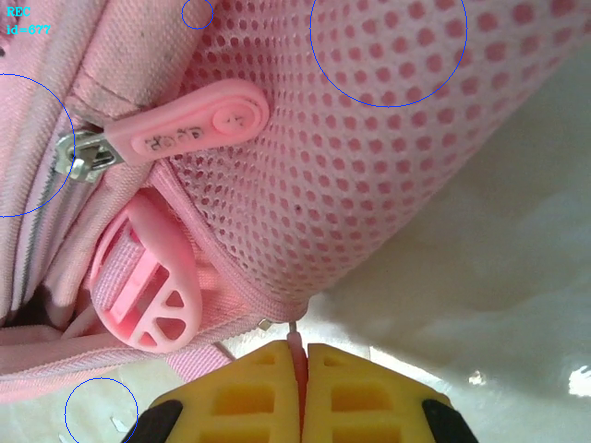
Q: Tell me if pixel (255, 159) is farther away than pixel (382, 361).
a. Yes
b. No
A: b
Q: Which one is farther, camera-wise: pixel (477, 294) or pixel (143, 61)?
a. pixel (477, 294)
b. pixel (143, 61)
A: a
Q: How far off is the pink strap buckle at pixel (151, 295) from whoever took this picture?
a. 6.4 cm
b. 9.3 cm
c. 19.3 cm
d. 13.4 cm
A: b
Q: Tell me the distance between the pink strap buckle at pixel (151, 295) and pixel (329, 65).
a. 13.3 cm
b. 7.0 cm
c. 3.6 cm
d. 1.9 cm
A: b
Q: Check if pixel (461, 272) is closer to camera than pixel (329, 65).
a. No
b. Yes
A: a
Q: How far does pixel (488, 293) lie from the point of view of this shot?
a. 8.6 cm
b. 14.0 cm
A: a
